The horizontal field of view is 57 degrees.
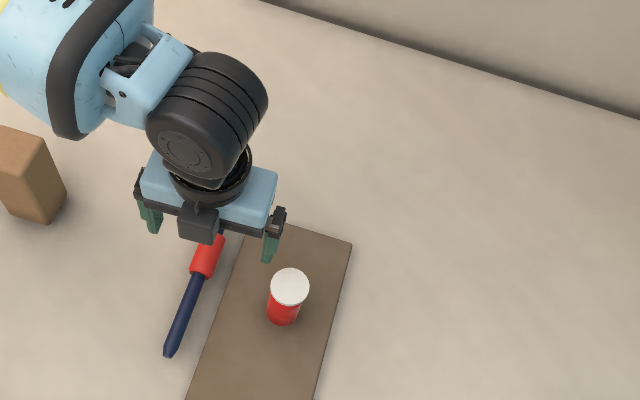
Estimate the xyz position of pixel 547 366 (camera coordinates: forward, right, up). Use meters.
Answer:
(0.705, 0.270, -0.198)

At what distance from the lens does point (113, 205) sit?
0.71 metres

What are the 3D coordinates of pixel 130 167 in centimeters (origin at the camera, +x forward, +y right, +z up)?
(74.2, -23.7, 4.1)

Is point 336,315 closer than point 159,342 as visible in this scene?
No

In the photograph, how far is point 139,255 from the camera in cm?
69.0

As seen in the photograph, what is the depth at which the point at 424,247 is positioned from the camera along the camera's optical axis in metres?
0.75

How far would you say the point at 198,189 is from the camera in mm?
477

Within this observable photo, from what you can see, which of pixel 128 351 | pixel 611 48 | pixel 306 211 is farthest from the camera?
pixel 611 48

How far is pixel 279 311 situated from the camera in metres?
0.63

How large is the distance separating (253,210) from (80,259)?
11.16 inches

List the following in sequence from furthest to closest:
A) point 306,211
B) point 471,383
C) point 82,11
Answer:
1. point 306,211
2. point 471,383
3. point 82,11

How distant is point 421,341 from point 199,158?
0.40 meters

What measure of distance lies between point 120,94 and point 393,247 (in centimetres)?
43.6

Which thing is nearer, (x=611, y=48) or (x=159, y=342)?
(x=159, y=342)

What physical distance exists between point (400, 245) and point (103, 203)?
36.7cm

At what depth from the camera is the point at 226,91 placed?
41.0 cm

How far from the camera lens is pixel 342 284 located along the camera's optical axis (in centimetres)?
70.7

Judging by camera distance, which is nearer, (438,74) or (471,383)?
(471,383)

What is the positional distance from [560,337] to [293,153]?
406 millimetres

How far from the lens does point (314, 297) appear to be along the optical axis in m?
0.69

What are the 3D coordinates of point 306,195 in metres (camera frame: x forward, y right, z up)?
(0.763, -0.017, 0.006)

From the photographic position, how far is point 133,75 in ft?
1.31

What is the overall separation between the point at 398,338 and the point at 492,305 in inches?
5.15
